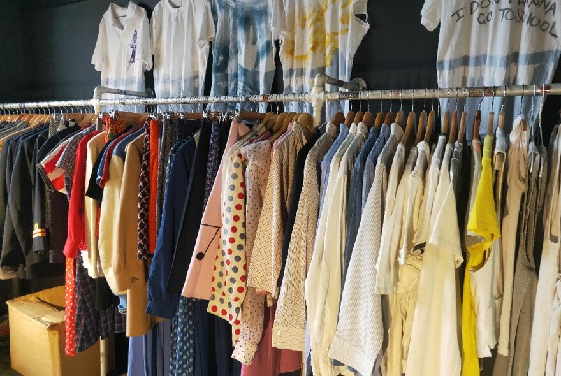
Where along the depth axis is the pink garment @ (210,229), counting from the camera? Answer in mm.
1978

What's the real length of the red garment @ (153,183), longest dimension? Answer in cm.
51.2

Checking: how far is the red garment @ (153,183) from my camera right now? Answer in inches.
86.0

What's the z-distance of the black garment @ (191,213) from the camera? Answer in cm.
202.7

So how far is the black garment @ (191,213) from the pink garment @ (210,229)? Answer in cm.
10.4

